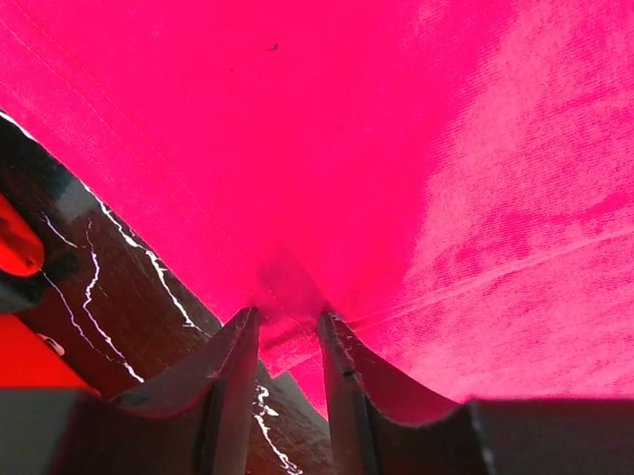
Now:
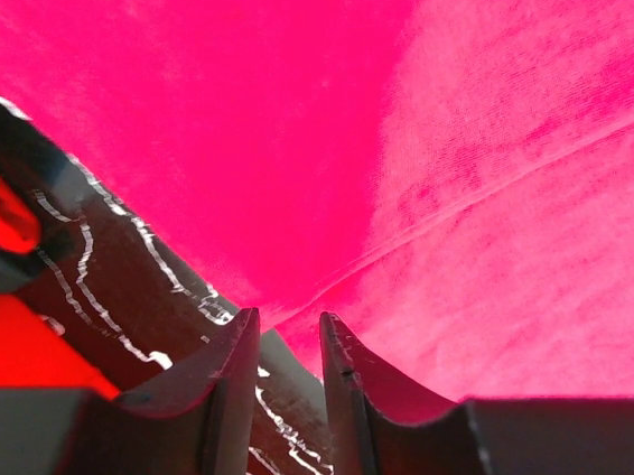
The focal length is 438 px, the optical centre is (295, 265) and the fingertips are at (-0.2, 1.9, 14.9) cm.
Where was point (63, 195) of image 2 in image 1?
[71, 221]
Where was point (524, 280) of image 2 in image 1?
[560, 349]
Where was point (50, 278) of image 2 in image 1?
[54, 302]
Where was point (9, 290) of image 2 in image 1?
[10, 311]
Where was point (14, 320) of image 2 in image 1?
[14, 339]
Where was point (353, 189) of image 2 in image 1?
[387, 244]
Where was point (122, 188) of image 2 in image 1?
[134, 218]
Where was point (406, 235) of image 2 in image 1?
[438, 294]
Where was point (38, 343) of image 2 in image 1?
[38, 362]
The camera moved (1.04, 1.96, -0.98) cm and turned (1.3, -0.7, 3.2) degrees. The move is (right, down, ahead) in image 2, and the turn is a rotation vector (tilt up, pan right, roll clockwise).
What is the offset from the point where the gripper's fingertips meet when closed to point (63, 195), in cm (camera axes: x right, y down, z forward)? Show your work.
Same point in image 1: (71, 221)
Lens distortion: small
Without the rotation = (71, 221) rotated by (-1.3, 0.7, -3.2) degrees = (76, 244)
Shift in y = 244 - 195 = 49 px
Pixels from centre = 244 - 265 = -21 px
Depth = (focal length * move down - pixels from centre * move ahead) / shift = (438 * 1.96 - (-21) * (-0.98)) / 49 = (858.48 - 20.58) / 49 = 837.9 / 49 = 17.1 cm
Right of the camera = (x - centre x) * depth / focal length = (63 - 295) * 17.1 / 438 = -9.1 cm
Down from the camera = (y - centre y) * depth / focal length = (195 - 265) * 17.1 / 438 = -2.7 cm
From the fingertips = (right, down, depth) - fingertips = (-9.1, -2.7, 17.1) - (-0.2, 1.9, 14.9) = (-8.9, -4.6, 2.2) cm
Between the fingers? no
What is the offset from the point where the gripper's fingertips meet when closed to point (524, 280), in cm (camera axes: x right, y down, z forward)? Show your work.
Same point in image 1: (560, 349)
Lens distortion: small
Without the rotation = (560, 349) rotated by (-1.3, 0.7, -3.2) degrees = (573, 345)
Shift in y = 345 - 280 = 65 px
Pixels from centre = 345 - 265 = 80 px
Depth = (focal length * move down - pixels from centre * move ahead) / shift = (438 * 1.96 - 80 * (-0.98)) / 65 = (858.48 - (-78.4)) / 65 = 936.88 / 65 = 14.4 cm
Right of the camera = (x - centre x) * depth / focal length = (524 - 295) * 14.4 / 438 = 7.5 cm
Down from the camera = (y - centre y) * depth / focal length = (280 - 265) * 14.4 / 438 = 0.5 cm
From the fingertips = (right, down, depth) - fingertips = (7.5, 0.5, 14.4) - (-0.2, 1.9, 14.9) = (7.7, -1.4, -0.5) cm
Between the fingers? no
